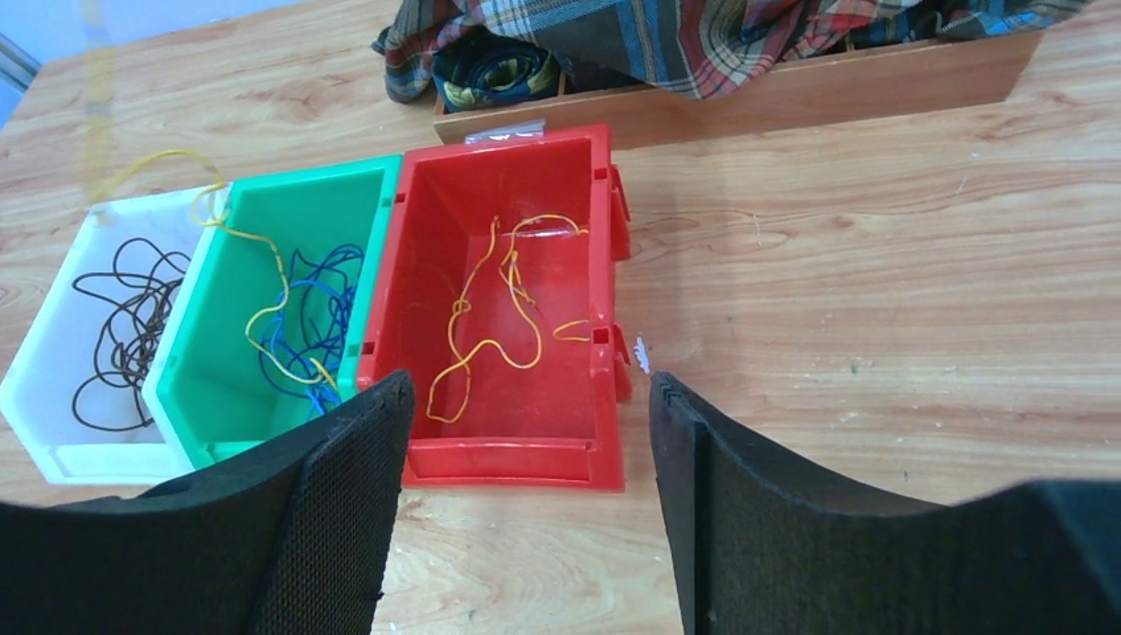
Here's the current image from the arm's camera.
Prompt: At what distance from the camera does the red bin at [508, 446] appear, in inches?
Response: 10.6 in.

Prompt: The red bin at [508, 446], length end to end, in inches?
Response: 7.0 in.

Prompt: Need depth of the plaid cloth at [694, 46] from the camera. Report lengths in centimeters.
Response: 29.3 cm.

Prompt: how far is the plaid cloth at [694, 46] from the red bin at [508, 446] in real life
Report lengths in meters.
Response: 0.223 m.

